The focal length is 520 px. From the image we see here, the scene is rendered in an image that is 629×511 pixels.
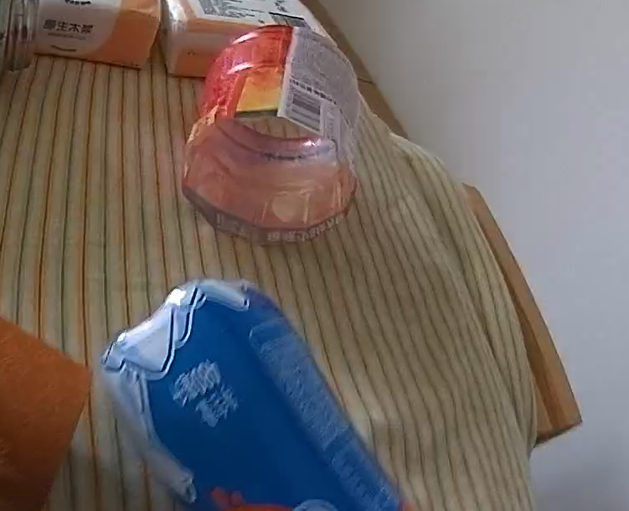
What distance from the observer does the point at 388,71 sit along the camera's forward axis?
1.228m

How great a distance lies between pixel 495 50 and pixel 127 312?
3.210 feet

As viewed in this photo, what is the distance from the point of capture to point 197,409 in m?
0.132

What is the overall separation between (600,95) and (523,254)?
1.065ft

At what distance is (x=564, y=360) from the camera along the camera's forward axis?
78.8 cm

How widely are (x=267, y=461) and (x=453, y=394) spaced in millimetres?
155

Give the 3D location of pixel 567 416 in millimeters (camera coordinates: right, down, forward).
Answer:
(205, 115, 360)

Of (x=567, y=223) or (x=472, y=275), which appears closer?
(x=472, y=275)

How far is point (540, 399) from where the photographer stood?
1.159 ft

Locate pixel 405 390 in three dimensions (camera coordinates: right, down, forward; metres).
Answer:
(0.046, 0.064, 0.244)

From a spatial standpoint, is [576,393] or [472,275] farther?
[576,393]

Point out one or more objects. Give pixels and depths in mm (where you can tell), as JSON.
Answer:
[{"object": "pink clear cup", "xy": [271, 158]}, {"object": "striped tablecloth", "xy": [70, 225], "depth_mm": 213}]

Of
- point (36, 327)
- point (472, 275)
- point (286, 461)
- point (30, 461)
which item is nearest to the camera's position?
point (30, 461)

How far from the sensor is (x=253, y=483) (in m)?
0.128

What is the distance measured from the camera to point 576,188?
31.40 inches

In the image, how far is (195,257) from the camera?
237 mm

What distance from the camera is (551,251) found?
0.836 meters

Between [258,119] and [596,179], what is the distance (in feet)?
2.454
